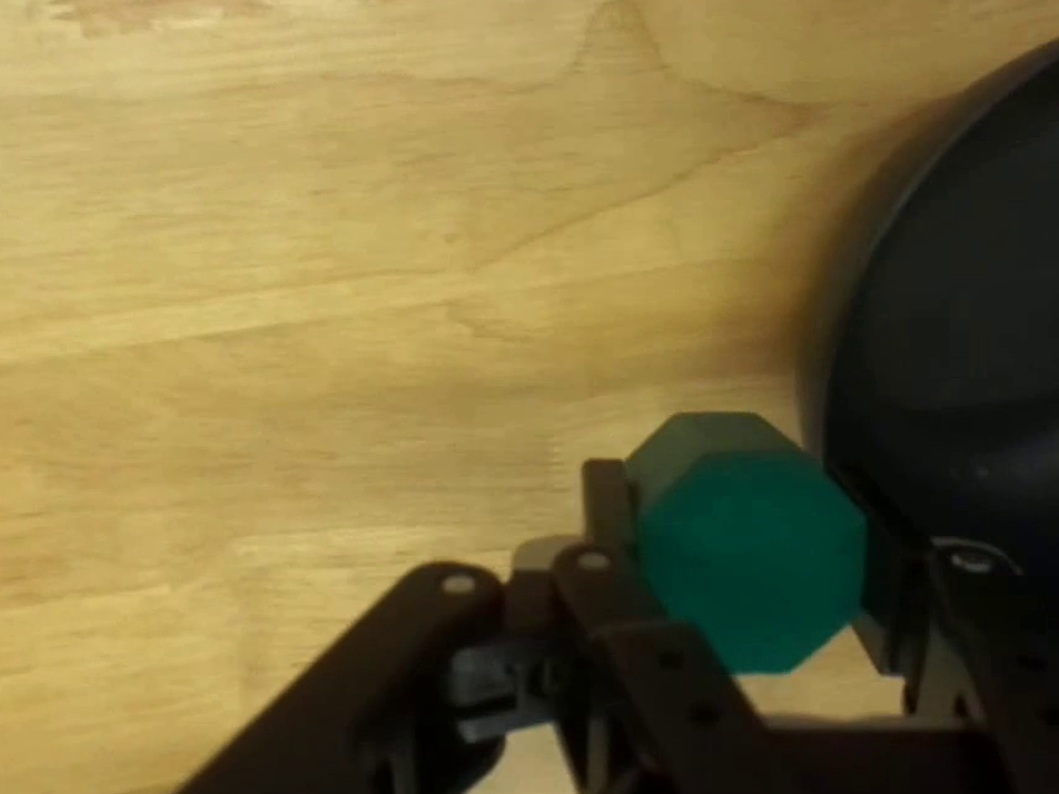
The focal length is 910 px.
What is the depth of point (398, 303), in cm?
25.4
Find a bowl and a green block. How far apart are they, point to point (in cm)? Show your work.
Bowl: pixel (1011, 285), depth ≈ 27.0 cm
Green block: pixel (752, 561), depth ≈ 14.9 cm
Gap across the image ≈ 12.0 cm
Depth gap = 27.0 − 14.9 = 12.1 cm
Straight-line distance = √(gap across the image² + depth gap²) = √(12.0² + 12.1²) = 17.0 cm
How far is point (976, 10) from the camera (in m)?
0.241
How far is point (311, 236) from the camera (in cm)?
24.4
